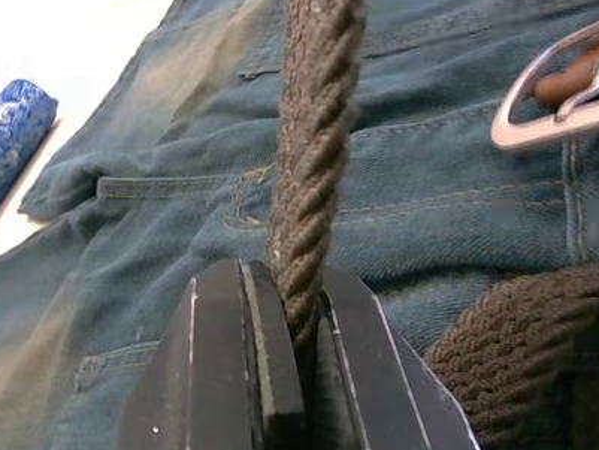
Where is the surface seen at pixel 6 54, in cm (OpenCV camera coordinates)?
(-32.6, -19.1, 62.7)

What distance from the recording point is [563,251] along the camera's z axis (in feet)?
0.45

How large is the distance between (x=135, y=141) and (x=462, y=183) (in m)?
0.28

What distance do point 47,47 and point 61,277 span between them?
1.398 feet

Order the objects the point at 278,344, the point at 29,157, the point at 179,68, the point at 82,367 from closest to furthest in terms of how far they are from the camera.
the point at 278,344 → the point at 82,367 → the point at 179,68 → the point at 29,157

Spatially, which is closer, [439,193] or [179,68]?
[439,193]

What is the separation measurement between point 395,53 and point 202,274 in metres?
0.20

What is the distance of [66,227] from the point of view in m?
0.37

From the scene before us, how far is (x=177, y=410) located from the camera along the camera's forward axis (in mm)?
58

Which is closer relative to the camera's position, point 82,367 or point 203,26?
point 82,367

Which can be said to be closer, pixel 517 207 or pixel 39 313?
pixel 517 207

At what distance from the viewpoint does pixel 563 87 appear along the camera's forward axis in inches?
6.01

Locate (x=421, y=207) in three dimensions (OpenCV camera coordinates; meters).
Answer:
(0.036, -0.005, 0.180)

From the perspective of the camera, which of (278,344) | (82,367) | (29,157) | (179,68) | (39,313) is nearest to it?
(278,344)

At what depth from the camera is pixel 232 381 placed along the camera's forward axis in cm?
6.0

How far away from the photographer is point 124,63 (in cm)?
56.7

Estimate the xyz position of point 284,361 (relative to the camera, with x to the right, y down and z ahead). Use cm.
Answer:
(-0.2, 1.5, 6.5)

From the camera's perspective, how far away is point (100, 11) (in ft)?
2.38

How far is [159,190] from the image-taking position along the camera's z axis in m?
0.31

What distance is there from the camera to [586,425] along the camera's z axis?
0.353 ft

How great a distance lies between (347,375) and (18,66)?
0.68m

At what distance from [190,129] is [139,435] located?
0.998 ft

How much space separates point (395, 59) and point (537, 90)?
10.1 cm
